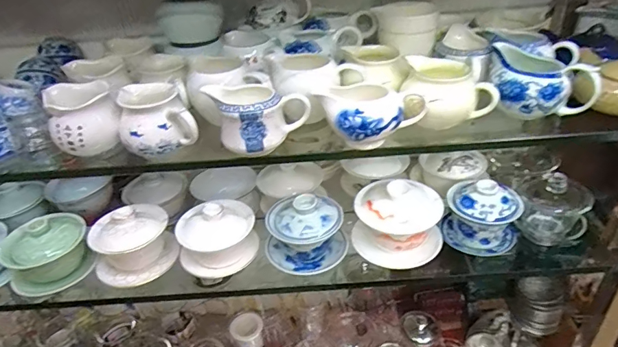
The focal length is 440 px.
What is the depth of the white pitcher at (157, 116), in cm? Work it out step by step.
Endpoints: (118, 128), (198, 127)
Physical size ≈ 8.6 cm
Apparent size = sqrt((198 - 118)^2 + (128 - 127)^2) = 80 px
Distance = focal length * physical size / apparent size = 440 * 8.6 / 80 = 47.3 cm
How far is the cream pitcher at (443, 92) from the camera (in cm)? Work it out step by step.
Endpoints: (399, 91), (498, 91)
Physical size ≈ 10.8 cm
Apparent size = 498 - 399 = 99 px
Distance = focal length * physical size / apparent size = 440 * 10.8 / 99 = 48.0 cm
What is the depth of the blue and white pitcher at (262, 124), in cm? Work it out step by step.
Endpoints: (209, 97), (307, 97)
Physical size ≈ 10.4 cm
Apparent size = 307 - 209 = 98 px
Distance = focal length * physical size / apparent size = 440 * 10.4 / 98 = 46.7 cm
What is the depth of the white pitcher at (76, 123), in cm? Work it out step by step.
Endpoints: (44, 108), (119, 108)
Physical size ≈ 8.4 cm
Apparent size = 119 - 44 = 75 px
Distance = focal length * physical size / apparent size = 440 * 8.4 / 75 = 49.3 cm
